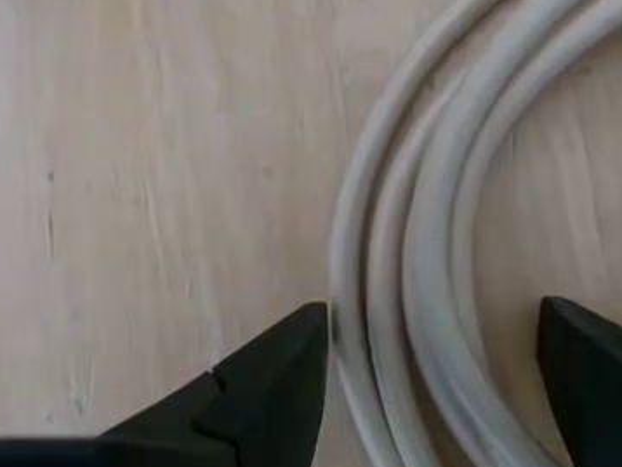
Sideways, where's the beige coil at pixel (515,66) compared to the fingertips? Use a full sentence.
The left/right displacement of the beige coil at pixel (515,66) relative to the tool tip is 0.5 inches to the right.
